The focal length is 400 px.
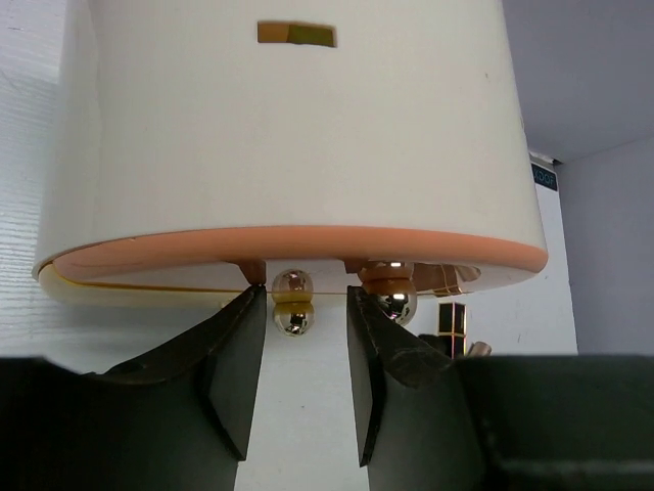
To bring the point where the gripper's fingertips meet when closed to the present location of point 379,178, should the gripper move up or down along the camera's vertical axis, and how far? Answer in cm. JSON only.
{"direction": "up", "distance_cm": 3.6}

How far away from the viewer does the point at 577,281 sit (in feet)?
2.297

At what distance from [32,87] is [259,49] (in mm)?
266

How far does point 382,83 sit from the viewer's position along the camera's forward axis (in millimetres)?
114

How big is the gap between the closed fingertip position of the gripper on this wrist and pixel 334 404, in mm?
263

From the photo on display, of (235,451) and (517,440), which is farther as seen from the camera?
(235,451)

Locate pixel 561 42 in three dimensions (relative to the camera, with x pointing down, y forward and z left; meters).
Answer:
(-0.230, 0.441, -0.269)

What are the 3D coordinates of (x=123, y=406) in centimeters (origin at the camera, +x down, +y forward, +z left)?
(1.8, 4.7, 2.3)

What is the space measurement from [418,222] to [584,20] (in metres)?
0.453

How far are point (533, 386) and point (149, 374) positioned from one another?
58 mm

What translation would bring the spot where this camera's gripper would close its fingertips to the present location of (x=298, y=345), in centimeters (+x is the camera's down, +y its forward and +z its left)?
(7.1, 21.8, 1.3)

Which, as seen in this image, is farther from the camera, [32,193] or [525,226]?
[32,193]

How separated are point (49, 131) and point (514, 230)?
1.024 feet

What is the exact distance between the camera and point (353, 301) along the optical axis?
0.126 meters

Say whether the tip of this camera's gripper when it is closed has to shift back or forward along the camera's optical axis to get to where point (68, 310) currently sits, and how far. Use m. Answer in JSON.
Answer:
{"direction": "forward", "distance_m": 0.125}

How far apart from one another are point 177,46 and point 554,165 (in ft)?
2.655

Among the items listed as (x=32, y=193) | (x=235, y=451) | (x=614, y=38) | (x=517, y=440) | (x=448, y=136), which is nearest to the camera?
(x=517, y=440)

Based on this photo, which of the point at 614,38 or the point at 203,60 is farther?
the point at 614,38

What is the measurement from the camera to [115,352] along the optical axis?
28.6 cm

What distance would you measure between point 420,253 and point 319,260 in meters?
0.029

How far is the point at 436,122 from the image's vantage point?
120mm

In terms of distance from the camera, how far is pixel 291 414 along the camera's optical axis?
1.155ft

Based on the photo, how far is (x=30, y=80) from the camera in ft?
0.936

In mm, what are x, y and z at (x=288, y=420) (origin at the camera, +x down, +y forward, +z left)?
(150, 349, 27)

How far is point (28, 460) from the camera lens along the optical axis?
3.4cm

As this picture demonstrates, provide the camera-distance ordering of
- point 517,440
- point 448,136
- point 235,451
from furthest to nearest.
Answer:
point 448,136 > point 235,451 > point 517,440

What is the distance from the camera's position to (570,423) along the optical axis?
30 millimetres
